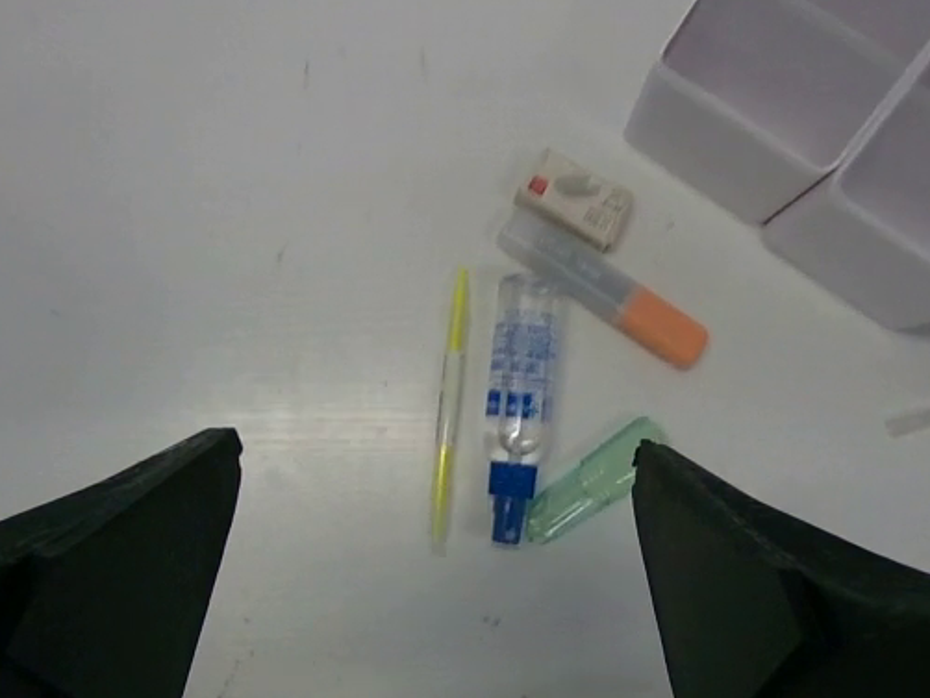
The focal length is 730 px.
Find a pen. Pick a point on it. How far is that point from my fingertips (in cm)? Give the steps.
Where the fingertips would meet: at (431, 452), depth ≈ 14.9 cm
Pen: at (452, 406), depth ≈ 36.4 cm
Forward = object depth - fingertip depth = 36.4 - 14.9 = 21.5 cm
Right of the fingertips ≈ 0.2 cm
Down from the fingertips ≈ 0.1 cm
Total distance = sqrt(forward^2 + right^2 + down^2) = sqrt(21.5^2 + 0.2^2 + 0.1^2) = 21.5 cm
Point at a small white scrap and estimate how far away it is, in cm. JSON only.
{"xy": [919, 417], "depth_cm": 37.3}
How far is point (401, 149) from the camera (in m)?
0.39
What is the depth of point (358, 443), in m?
0.36
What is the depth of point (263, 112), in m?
0.39
